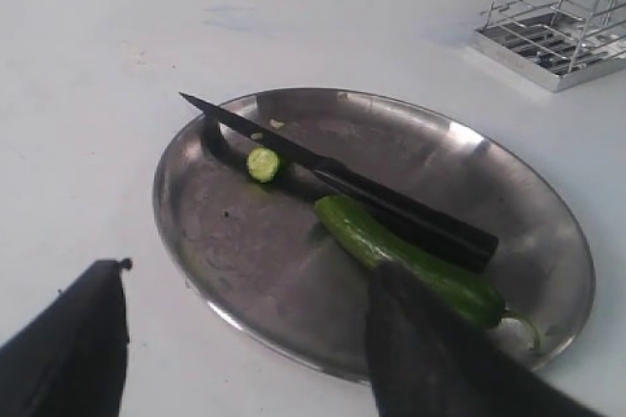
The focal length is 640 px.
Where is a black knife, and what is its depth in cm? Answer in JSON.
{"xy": [372, 197], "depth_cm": 37.2}
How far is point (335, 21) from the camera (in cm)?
64.8
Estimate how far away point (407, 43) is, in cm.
61.7
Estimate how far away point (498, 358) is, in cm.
8.4
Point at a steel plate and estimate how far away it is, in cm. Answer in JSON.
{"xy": [218, 229], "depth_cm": 35.2}
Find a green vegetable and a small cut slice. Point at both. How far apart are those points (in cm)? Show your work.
Green vegetable: at (399, 254), depth ~ 32.3 cm
Small cut slice: at (263, 165), depth ~ 39.3 cm
Gap in the image plane ~ 7.8 cm
Depth gap = 39.3 - 32.3 = 7.0 cm
Total distance = sqrt(gap in the image plane**2 + depth gap**2) = sqrt(7.8**2 + 7.0**2) = 10.5 cm
